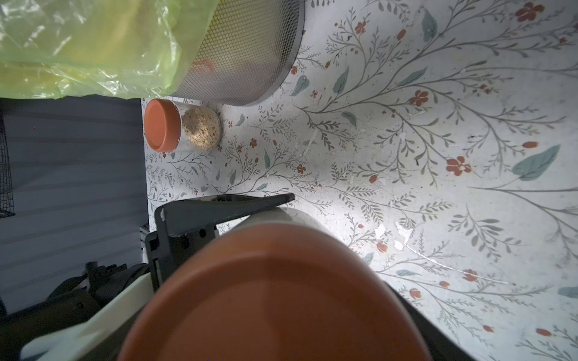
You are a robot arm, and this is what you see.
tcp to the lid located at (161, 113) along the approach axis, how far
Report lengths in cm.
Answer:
Still 27 cm.
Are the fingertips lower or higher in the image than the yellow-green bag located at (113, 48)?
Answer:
The fingertips are lower in the image.
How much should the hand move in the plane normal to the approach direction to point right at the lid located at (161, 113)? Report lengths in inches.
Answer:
Aligning the claw with the lid located at (161, 113) in the end effector's frame takes 8 in to the left and 1 in up.
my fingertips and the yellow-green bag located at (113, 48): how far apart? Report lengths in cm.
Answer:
The yellow-green bag located at (113, 48) is 17 cm away.
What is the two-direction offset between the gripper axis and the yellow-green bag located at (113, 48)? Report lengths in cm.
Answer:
To center the yellow-green bag located at (113, 48) on the tool axis, the gripper moves 11 cm to the left and 10 cm up.
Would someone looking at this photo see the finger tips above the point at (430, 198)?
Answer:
No.
